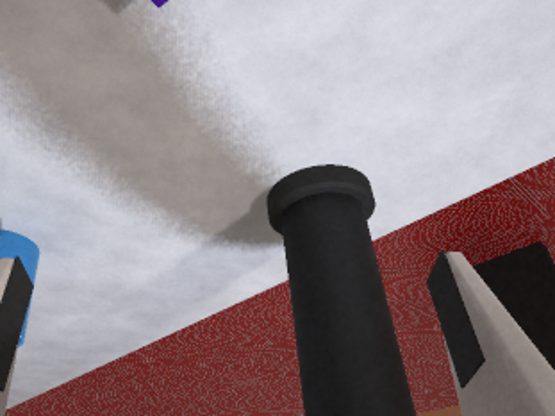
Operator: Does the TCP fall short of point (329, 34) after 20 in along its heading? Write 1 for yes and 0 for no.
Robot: 0
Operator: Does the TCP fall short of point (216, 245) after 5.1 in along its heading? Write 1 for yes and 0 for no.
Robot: 1
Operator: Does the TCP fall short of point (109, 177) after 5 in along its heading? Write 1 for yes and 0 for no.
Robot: 1
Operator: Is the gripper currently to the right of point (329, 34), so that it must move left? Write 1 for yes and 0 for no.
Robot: 0
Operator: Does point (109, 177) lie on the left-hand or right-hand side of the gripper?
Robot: Left.
